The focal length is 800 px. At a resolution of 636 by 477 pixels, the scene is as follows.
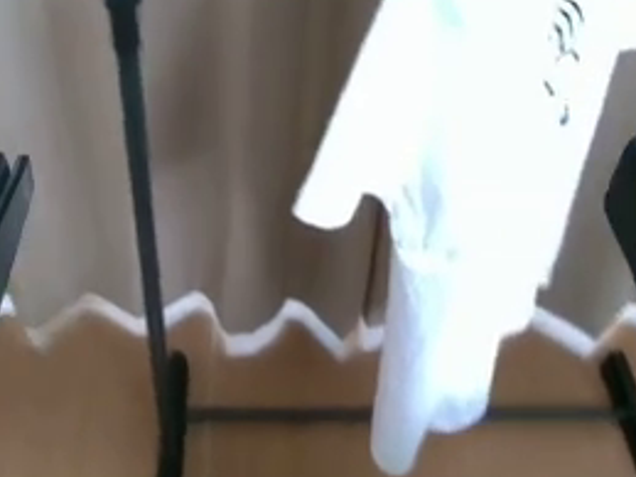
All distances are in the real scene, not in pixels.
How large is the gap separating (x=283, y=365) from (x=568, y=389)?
1.622ft

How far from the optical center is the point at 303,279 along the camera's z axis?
138.7 centimetres

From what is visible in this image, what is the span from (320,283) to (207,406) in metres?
0.281

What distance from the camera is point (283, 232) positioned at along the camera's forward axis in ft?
4.262

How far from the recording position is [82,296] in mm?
1422

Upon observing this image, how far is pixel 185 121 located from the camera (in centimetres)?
114.5

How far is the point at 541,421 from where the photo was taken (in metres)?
1.373

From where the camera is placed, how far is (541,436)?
1.352 m

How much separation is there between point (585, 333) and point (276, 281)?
1.872 ft

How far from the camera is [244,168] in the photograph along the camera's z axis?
1.173 m

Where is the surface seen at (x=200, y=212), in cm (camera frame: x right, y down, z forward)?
(-19.1, -4.2, 126.3)

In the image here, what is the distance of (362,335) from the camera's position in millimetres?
1446

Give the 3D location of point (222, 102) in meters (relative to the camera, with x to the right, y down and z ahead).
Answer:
(-0.138, -0.193, 1.115)

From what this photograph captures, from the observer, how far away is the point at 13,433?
51.23 inches

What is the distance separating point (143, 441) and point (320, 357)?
1.113ft

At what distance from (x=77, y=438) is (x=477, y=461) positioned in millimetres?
652

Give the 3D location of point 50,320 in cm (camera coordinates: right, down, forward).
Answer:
(-49.6, 15.2, 144.4)

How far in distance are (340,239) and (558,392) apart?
1.553 feet
